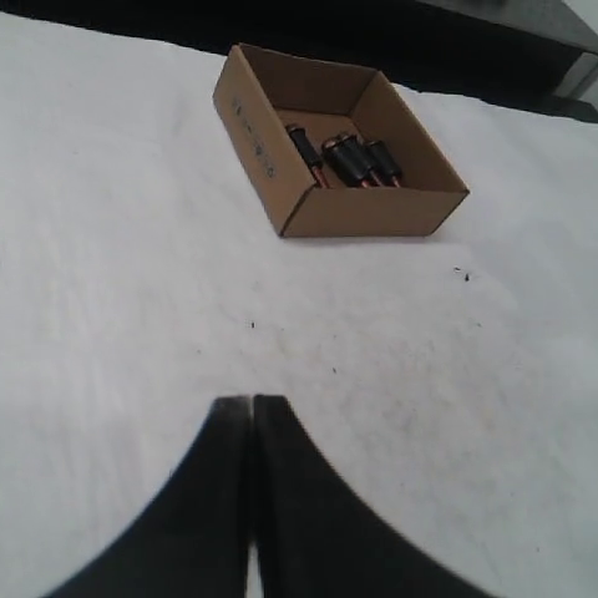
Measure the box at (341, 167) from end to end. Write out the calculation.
True size ≈ 18.0 cm
Endpoints: (252, 45), (390, 235)
Size in the image = √((390 − 252)² + (235 − 45)²) = 235 px
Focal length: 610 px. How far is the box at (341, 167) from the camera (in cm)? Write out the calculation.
Depth = focal length × true size ÷ size in the image = 610 × 18.0 ÷ 235 = 46.7 cm
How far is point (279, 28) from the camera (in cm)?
64.1
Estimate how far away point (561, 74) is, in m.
0.827
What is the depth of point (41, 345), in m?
0.300
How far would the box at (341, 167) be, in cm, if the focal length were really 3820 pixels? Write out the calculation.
Depth = focal length × true size ÷ size in the image = 3820 × 18.0 ÷ 235 = 292.6 cm
